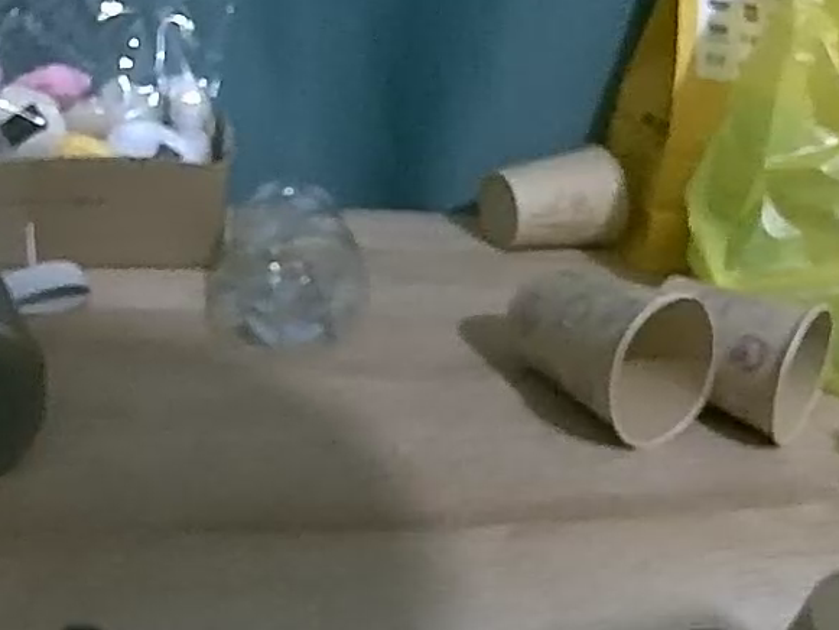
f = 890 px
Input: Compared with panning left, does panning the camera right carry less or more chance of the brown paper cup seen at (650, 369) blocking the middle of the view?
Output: more
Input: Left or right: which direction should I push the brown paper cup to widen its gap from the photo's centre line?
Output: right
